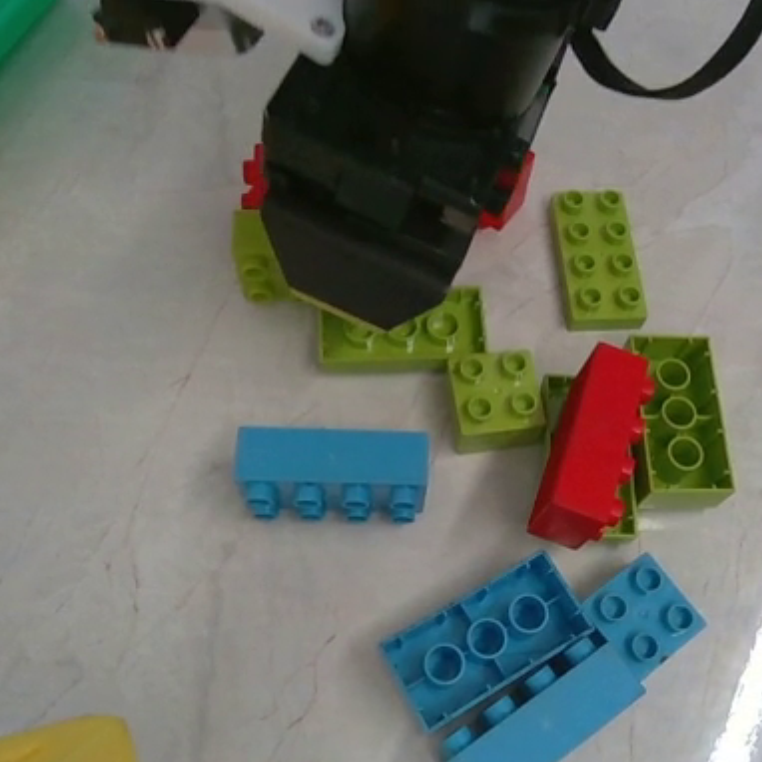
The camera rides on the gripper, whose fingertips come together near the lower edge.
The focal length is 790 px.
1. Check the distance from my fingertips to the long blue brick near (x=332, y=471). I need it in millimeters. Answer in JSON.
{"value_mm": 172}
